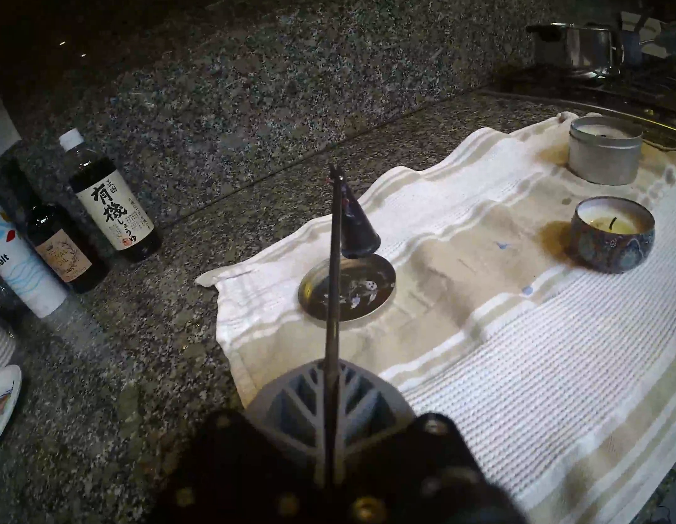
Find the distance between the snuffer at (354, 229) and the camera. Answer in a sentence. The snuffer at (354, 229) has a depth from the camera of 20.4 centimetres.
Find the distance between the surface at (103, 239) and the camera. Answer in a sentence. The surface at (103, 239) has a depth from the camera of 46.3 centimetres.
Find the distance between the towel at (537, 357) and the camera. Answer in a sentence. The towel at (537, 357) has a depth from the camera of 16.4 centimetres.
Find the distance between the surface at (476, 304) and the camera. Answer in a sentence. The surface at (476, 304) has a depth from the camera of 19.8 centimetres.
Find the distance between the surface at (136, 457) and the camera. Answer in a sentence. The surface at (136, 457) has a depth from the camera of 17.9 centimetres.
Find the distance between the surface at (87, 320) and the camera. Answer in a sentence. The surface at (87, 320) has a depth from the camera of 34.5 centimetres.
